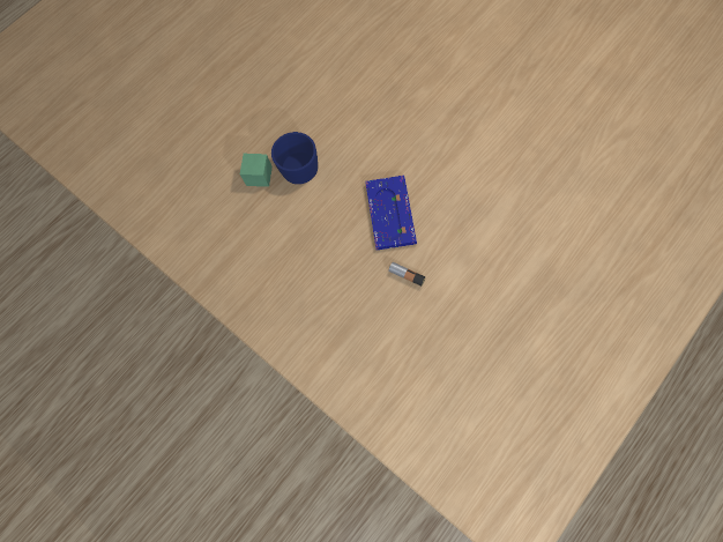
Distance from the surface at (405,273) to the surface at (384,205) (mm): 111mm
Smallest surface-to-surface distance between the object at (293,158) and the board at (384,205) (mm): 74mm
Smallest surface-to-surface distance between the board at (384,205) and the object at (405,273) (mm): 24mm
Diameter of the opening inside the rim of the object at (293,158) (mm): 57mm
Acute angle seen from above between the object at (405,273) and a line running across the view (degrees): 28 deg
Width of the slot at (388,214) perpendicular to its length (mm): 29mm
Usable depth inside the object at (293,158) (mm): 43mm
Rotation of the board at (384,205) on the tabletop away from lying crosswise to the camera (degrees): 82 deg
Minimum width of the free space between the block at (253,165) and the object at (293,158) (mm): 10mm
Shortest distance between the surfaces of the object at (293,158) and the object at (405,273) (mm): 178mm
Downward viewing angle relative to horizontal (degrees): 70 deg
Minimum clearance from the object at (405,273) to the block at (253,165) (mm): 220mm
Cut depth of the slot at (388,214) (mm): 5mm
